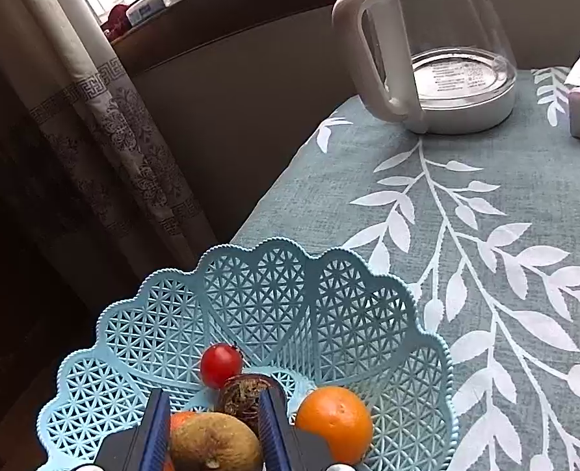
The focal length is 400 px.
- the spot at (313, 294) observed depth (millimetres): 237
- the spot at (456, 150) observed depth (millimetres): 345
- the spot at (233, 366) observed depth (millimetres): 222
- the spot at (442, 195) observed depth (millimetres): 301
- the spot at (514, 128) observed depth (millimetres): 342
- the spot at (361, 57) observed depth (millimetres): 317
